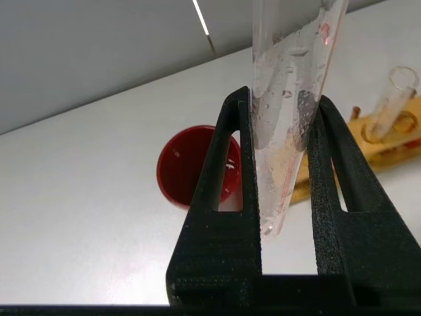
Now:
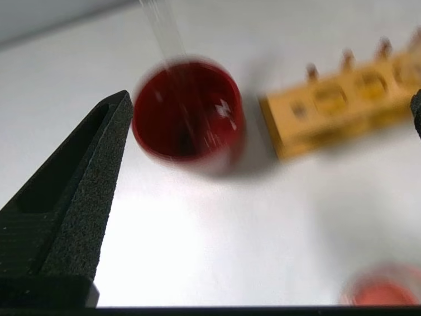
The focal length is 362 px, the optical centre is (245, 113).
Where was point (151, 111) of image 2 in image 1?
[170, 165]
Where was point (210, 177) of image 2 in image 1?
hidden
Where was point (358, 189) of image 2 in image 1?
hidden
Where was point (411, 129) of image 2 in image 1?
[387, 174]
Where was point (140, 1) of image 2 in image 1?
[161, 75]
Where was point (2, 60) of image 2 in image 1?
[47, 126]
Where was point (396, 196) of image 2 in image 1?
hidden
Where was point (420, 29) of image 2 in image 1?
[391, 91]
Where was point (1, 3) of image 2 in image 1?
[51, 81]
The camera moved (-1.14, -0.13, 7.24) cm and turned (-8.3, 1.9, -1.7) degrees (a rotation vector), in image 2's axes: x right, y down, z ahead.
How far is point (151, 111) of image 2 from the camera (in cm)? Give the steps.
Same point in image 1: (170, 165)
Lens distortion: small
With the camera's turn undone = (170, 165) rotated by (8.3, -1.9, 1.7) degrees = (157, 110)
Shift in x = 157 - 151 = 6 px, too small to triangulate
Depth by eye ≈ 27.9 cm
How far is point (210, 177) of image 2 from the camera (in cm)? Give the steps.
Same point in image 1: hidden, so can't triangulate
Depth by eye ≈ 33.2 cm
